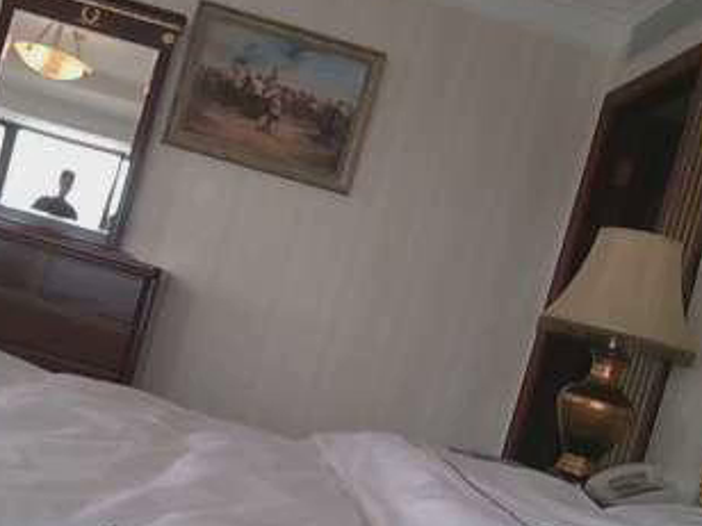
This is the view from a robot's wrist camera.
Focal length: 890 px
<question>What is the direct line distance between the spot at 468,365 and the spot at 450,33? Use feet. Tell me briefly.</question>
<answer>Looks like 4.6 feet.</answer>
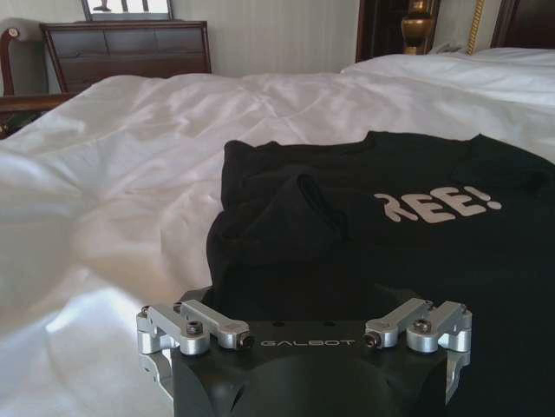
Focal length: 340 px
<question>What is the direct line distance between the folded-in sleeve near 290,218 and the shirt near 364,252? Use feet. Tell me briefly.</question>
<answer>Looks like 0.2 feet.</answer>
